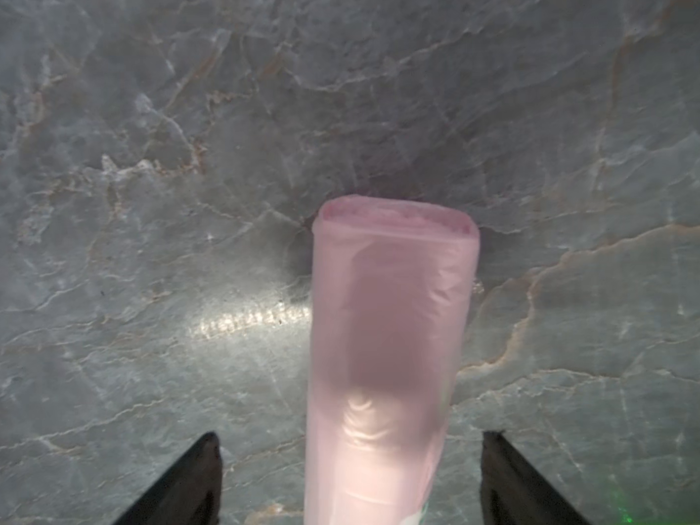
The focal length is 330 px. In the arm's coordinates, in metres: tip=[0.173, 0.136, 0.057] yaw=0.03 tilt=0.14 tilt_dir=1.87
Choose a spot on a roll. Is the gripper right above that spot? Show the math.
Roll: at (389, 361)
Where the gripper would land: (349, 441)
Error right in the picture ~ 0.011 m
Error up in the picture ~ 0.027 m
Picture right, in the arm's axes = (cos(yaw), sin(yaw)) = (cos(0.03), sin(0.03)) = (1.000, 0.030)
Picture up, in the arm's axes = (-sin(yaw), cos(yaw)) = (-0.030, 1.000)
Move = error right * picture right + error up * picture up = 0.011 * (1.000, 0.030) + 0.027 * (-0.030, 1.000) = (0.010, 0.027) m
New position = tip + move = (0.173, 0.136) + (0.010, 0.027) = (0.183, 0.163) m
Length of the move = sqrt(0.010**2 + 0.027**2) = 0.029 m
Lined up (within 0.02 m)? 0.029 >= 0.02, so no
